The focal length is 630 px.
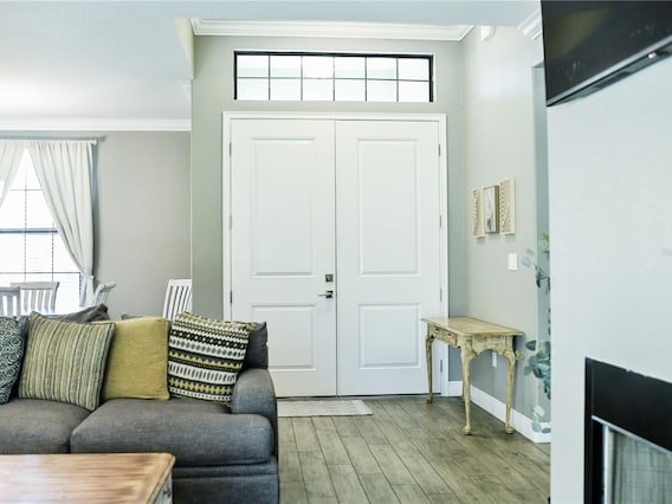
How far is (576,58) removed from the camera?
1863mm

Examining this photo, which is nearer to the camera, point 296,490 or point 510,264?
point 296,490

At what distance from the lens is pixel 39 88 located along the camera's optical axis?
527 centimetres

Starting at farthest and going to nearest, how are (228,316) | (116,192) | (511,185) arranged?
1. (116,192)
2. (228,316)
3. (511,185)

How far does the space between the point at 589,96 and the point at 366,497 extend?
6.66 ft

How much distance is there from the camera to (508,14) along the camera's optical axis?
3.52 metres

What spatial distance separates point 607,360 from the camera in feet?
5.93

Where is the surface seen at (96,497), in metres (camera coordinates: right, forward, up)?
(-0.69, 1.80, -0.71)

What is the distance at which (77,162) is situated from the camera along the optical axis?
662cm

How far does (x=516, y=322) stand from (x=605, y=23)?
8.97 ft

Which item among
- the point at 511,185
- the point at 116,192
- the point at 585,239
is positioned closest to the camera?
the point at 585,239

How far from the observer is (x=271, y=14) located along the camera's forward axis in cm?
350

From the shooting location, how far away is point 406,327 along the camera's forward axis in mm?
5120

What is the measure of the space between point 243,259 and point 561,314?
10.5 ft

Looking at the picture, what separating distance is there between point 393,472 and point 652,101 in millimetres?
2361

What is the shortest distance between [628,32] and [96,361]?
2614 millimetres

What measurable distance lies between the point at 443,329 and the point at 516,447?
100cm

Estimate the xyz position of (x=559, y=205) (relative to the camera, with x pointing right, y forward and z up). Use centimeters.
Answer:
(75, 214, 16)

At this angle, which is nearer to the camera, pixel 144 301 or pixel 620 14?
pixel 620 14

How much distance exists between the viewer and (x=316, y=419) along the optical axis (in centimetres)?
440

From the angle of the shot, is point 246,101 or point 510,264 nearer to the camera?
point 510,264

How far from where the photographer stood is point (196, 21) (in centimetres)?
476

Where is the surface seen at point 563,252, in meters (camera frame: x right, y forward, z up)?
(0.76, 2.11, 0.00)
